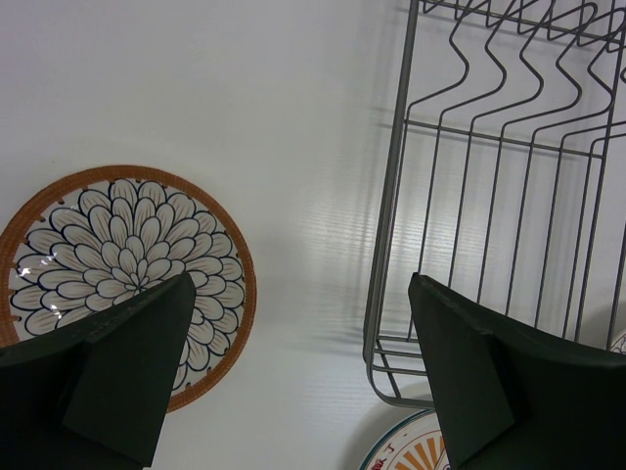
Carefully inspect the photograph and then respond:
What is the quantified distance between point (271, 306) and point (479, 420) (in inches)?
10.77

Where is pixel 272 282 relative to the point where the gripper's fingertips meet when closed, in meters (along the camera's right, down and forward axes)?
(-0.033, 0.024, 0.196)

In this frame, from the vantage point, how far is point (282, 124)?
13.42 inches

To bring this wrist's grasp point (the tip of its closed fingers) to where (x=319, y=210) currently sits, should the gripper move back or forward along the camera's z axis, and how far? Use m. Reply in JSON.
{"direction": "forward", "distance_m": 0.199}

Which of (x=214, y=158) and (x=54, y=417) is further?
(x=214, y=158)

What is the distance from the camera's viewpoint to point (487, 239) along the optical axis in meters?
0.37

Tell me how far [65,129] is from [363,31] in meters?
0.27

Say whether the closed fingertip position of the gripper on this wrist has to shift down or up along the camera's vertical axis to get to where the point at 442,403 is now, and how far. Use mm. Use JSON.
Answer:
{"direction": "down", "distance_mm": 30}

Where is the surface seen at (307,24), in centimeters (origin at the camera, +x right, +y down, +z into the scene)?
(-0.8, -18.8, 34.1)

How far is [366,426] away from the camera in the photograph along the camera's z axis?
1.184 feet

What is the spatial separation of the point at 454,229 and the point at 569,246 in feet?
0.41

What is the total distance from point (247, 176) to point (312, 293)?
0.12 m

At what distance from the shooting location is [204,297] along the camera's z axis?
0.33 m

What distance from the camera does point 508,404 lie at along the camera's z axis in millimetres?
72

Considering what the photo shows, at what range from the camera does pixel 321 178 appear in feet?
1.14

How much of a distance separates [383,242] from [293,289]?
9.4 centimetres

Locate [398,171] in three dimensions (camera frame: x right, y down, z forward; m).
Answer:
(0.076, -0.059, 0.355)

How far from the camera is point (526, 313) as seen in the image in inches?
15.06

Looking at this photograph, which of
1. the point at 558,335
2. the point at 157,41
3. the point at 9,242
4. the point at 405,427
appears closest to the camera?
the point at 9,242

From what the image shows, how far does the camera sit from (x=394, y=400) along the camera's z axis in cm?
36.0

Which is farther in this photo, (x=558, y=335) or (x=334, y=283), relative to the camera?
(x=558, y=335)

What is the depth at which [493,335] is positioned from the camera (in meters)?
0.08

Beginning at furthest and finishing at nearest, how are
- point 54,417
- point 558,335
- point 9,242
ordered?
point 558,335
point 9,242
point 54,417

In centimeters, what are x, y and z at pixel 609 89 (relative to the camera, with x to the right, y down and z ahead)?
(29.1, -14.4, 37.7)

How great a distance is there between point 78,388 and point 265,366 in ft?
0.94

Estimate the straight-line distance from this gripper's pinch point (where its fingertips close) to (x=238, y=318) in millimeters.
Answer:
191

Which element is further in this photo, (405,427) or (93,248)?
(405,427)
